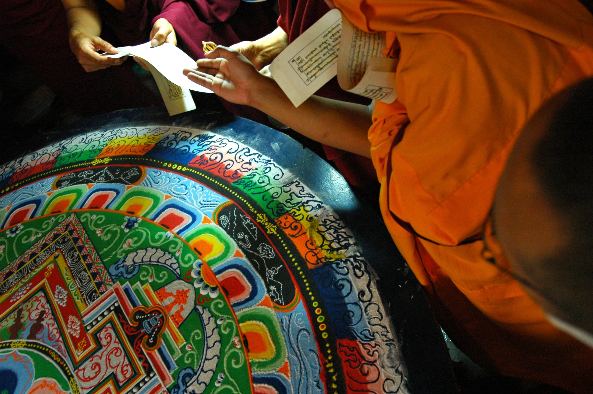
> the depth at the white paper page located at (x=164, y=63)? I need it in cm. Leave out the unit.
83.4
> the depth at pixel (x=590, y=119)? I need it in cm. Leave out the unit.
27.2
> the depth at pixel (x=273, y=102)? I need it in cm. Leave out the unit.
68.5
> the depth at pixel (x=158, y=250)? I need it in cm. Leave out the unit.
71.0
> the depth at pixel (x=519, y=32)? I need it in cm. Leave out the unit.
41.5
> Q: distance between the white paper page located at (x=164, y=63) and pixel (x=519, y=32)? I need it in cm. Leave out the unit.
65.0
